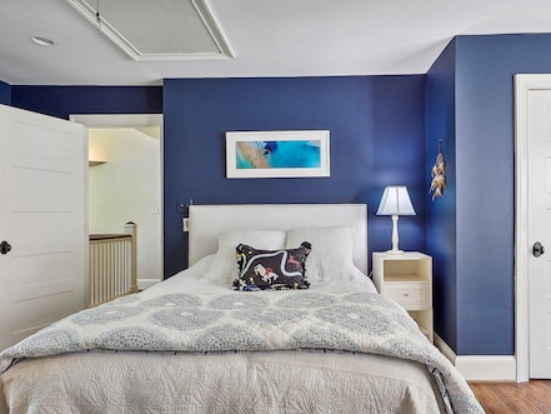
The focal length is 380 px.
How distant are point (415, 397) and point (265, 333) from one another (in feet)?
1.92

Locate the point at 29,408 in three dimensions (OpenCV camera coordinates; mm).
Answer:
(-859, 710, 1428)

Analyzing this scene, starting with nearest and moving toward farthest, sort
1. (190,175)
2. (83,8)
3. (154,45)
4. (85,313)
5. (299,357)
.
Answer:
1. (299,357)
2. (85,313)
3. (83,8)
4. (154,45)
5. (190,175)

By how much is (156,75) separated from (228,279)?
199 cm

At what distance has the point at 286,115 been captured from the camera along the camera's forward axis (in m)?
3.50

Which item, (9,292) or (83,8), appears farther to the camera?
(9,292)

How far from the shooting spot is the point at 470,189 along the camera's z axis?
8.37 ft

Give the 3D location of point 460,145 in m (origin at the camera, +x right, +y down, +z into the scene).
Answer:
(1.32, -0.43, 2.57)

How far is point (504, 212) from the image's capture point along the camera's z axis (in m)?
2.51

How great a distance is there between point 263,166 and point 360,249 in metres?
1.16

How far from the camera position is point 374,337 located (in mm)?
1398

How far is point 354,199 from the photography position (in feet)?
11.3

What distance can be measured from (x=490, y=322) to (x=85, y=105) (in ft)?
13.2

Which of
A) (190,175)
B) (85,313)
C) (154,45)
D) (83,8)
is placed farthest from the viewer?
(190,175)

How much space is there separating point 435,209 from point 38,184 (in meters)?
3.33

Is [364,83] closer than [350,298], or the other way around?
[350,298]

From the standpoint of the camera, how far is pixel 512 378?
2455 millimetres

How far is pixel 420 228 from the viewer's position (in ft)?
10.9

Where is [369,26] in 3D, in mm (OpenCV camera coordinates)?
(643, -1220, 2522)

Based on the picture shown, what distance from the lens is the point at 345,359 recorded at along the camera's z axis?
1.36m

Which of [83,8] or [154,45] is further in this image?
[154,45]

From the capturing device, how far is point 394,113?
3.40m

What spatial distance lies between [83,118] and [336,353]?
352 cm
